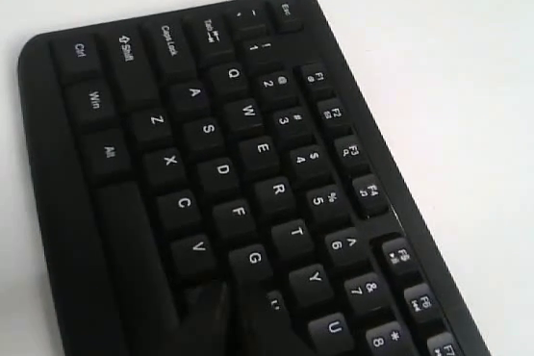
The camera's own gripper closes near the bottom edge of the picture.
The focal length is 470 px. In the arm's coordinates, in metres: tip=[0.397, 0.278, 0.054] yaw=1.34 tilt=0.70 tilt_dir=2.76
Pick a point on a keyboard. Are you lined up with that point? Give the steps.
Keyboard: at (206, 145)
Going straight down, the gripper lands at: (210, 349)
Gap right in the picture ≈ -0.004 m
Gap up in the picture ≈ 0.078 m
Picture right, in the arm's axes = (cos(yaw), sin(yaw)) = (cos(1.34), sin(1.34)) = (0.229, 0.973)
Picture up, in the arm's axes = (-sin(yaw), cos(yaw)) = (-0.973, 0.229)
Move = gap right × picture right + gap up × picture up = -0.004 × (0.229, 0.973) + 0.078 × (-0.973, 0.229) = (-0.077, 0.014) m
New position = tip + move = (0.397, 0.278) + (-0.077, 0.014) = (0.320, 0.292) m
Length of the move = √((-0.077)² + 0.014²) = 0.078 m
Lined up (within 0.02 m)? 0.078 ≥ 0.02, so no
